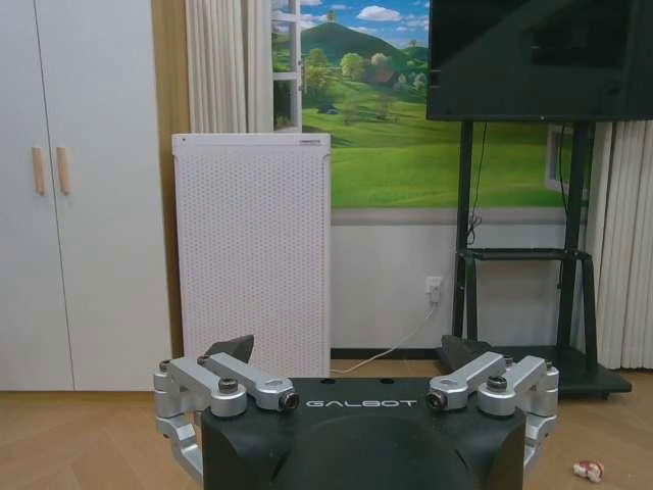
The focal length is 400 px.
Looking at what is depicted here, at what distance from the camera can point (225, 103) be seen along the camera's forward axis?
5.667 feet

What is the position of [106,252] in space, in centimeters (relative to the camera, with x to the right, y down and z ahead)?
(-82.7, 0.4, 149.0)

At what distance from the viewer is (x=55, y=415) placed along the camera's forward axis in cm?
152.0

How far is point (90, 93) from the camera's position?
1405 millimetres

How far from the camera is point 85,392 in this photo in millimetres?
1679

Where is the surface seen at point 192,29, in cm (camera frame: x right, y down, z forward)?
(-57.7, -94.4, 168.9)

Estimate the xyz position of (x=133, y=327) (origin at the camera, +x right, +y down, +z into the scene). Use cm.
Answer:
(-74.9, 28.9, 153.4)

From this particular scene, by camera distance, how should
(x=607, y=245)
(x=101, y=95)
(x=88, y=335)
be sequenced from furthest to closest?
(x=607, y=245) > (x=88, y=335) > (x=101, y=95)

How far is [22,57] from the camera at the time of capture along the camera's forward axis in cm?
138.5

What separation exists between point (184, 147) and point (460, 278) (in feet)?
4.245

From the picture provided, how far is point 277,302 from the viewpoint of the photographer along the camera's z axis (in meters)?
1.484

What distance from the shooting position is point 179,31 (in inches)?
63.81

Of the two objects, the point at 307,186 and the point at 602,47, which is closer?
the point at 307,186

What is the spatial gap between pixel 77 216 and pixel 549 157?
80.57 inches

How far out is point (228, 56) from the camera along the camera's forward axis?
1.699 meters

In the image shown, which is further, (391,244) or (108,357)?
(391,244)

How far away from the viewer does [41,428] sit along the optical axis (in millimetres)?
1447

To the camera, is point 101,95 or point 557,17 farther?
point 557,17

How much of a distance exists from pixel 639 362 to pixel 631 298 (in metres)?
0.318

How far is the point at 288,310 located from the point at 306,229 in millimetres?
311

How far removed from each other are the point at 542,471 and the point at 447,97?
135.9cm

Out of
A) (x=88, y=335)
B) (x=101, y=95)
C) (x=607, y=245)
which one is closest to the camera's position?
(x=101, y=95)

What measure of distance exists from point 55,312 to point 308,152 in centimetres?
114.2
